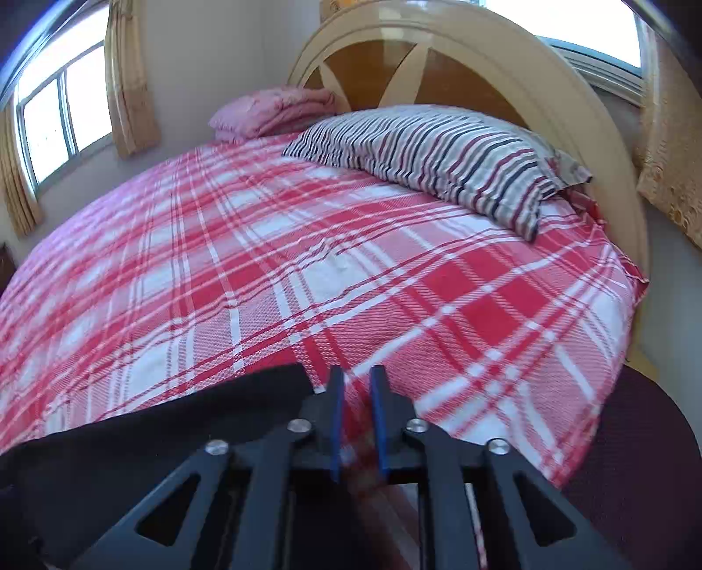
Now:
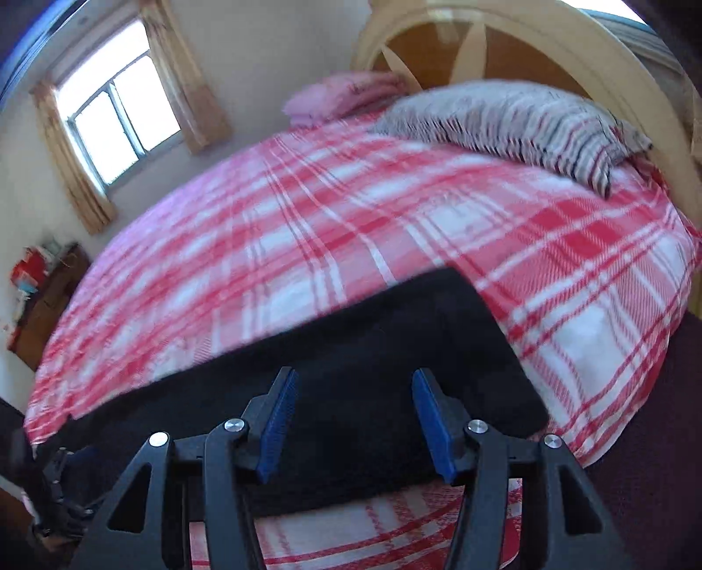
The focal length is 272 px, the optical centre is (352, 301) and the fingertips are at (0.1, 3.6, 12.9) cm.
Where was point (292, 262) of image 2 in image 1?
[160, 315]
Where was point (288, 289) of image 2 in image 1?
[148, 353]
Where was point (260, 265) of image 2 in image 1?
[135, 311]
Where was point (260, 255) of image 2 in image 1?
[139, 298]
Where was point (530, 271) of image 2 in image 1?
[408, 367]
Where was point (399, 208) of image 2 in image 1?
[277, 254]
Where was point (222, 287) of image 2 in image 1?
[102, 334]
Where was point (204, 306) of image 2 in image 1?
[86, 355]
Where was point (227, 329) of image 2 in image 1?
[97, 392]
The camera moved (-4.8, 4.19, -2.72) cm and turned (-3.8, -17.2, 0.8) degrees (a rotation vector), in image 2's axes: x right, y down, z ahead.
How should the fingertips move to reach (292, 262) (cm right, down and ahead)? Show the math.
Same point in image 1: (160, 315)
Lens distortion: too large to triangulate
Depth ~ 27.9 cm
Right of the camera ~ -6.3 cm
Down from the camera ~ -4.1 cm
From the fingertips = (right, down, depth) - fingertips = (-6.3, -4.1, 27.9) - (0.1, 3.6, 12.9) = (-6.4, -7.7, 15.0) cm
Between the fingers? no
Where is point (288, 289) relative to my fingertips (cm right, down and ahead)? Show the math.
Same point in image 1: (148, 353)
Lens distortion: too large to triangulate
Depth ~ 24.2 cm
Right of the camera ~ -5.9 cm
Down from the camera ~ -1.1 cm
From the fingertips = (right, down, depth) - fingertips = (-5.9, -1.1, 24.2) - (0.1, 3.6, 12.9) = (-6.0, -4.7, 11.3) cm
Between the fingers? no
